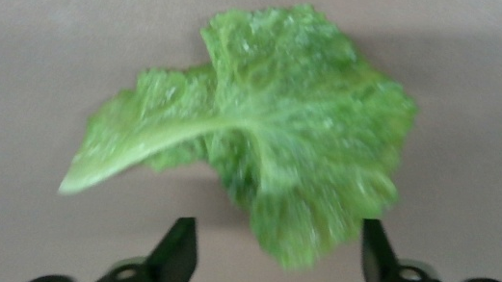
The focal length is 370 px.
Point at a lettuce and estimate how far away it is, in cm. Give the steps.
Pixel: (279, 122)
Edges: (137, 83), (394, 168)
Span in the image = √((394 - 137)² + (168 - 83)²) = 271 px
Actual span ≈ 14.0 cm
Distance from the camera = focal length · actual span / span in the image = 370 · 14.0 / 271 = 19.1 cm
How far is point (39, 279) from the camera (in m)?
0.103
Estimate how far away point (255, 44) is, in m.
0.182
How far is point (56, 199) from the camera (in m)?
0.203
